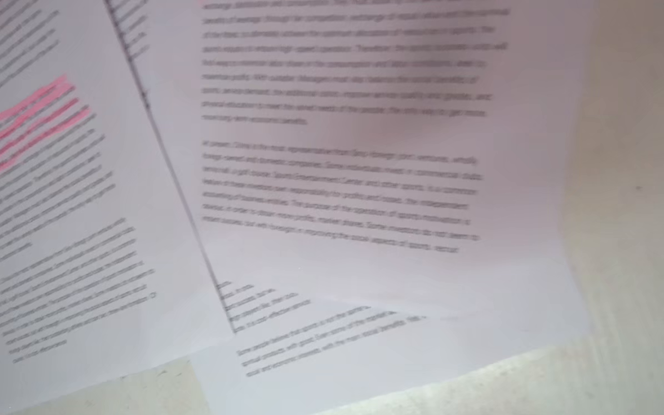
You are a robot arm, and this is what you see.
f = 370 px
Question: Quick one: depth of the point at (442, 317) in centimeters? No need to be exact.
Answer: Close to 18 centimetres.

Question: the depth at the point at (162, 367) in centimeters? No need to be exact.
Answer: The depth is 23 centimetres.

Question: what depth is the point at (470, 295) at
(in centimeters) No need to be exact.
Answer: That's 18 centimetres.

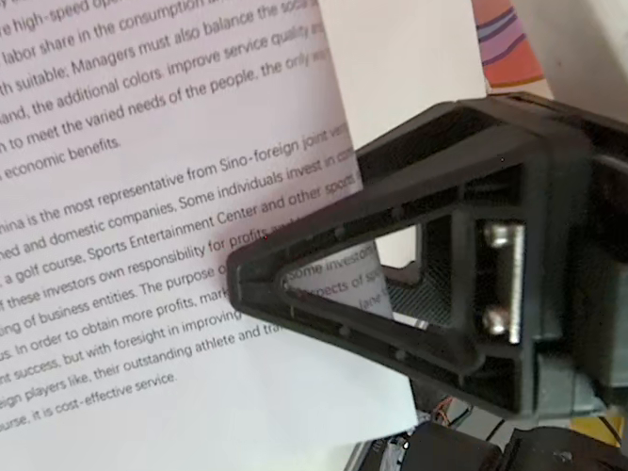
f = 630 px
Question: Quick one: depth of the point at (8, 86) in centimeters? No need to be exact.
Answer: Close to 15 centimetres.

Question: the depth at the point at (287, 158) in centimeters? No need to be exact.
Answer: The depth is 17 centimetres.

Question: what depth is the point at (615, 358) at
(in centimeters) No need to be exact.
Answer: That's 15 centimetres.

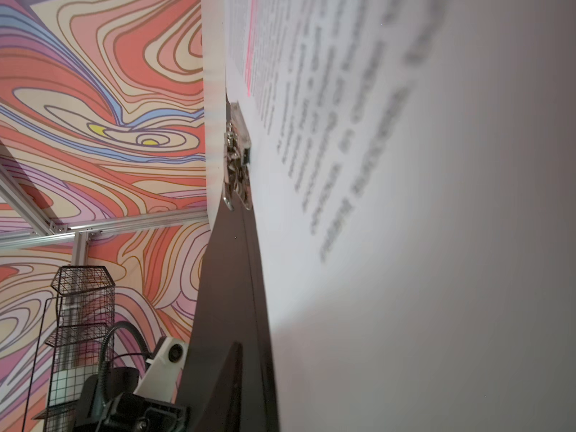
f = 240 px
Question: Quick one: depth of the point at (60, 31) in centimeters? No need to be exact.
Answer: Close to 35 centimetres.

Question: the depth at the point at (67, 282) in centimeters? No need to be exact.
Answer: The depth is 55 centimetres.

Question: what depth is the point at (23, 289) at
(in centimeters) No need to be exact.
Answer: That's 55 centimetres.

